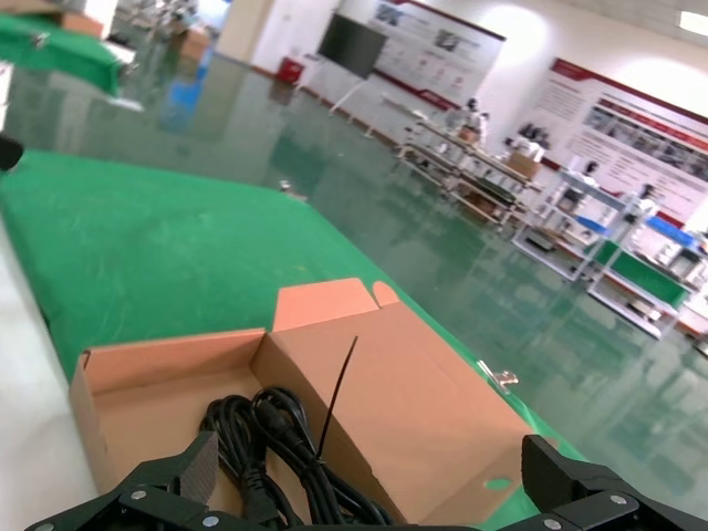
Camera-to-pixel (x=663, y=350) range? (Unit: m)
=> 3.85
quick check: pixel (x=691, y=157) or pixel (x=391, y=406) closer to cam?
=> pixel (x=391, y=406)
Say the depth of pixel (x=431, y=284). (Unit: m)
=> 2.82
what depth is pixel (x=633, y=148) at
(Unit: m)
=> 4.55
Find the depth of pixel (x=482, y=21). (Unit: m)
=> 5.37
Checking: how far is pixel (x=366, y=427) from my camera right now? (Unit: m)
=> 0.40
